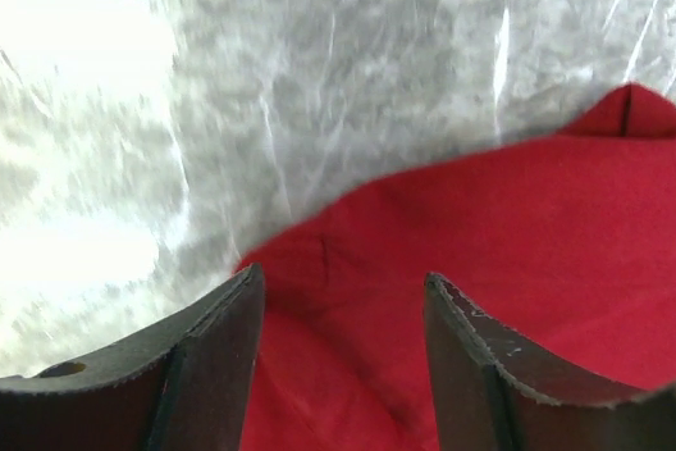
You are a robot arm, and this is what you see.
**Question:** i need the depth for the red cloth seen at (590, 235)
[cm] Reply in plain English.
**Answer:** The red cloth lies at roughly 19.8 centimeters from the camera.

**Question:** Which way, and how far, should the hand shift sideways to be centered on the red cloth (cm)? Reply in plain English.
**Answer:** The TCP must translate sideways to align with the red cloth, by 9.6 centimeters right.

